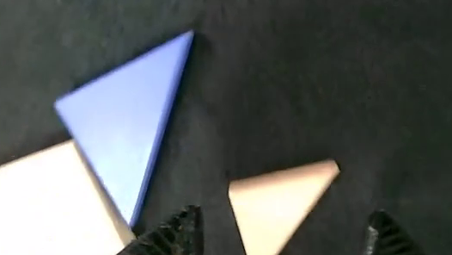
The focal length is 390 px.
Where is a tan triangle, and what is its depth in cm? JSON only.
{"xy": [273, 202], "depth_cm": 12.4}
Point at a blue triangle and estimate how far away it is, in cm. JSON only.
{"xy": [115, 116], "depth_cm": 12.1}
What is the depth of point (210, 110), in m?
0.13
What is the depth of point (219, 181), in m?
0.13
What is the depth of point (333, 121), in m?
0.12
